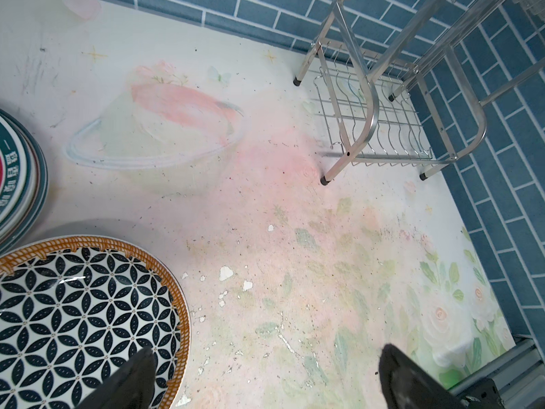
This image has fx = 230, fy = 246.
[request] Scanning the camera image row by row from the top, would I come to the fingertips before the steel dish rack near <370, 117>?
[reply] no
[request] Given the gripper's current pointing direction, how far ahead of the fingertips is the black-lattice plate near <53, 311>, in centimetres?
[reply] 10.3 cm
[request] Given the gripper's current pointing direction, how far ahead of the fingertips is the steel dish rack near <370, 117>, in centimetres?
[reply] 28.2 cm
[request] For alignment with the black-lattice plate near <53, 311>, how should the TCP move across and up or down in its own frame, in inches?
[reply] left: 8.4 in, down: 3.6 in
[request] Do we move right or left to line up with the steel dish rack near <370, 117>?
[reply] right
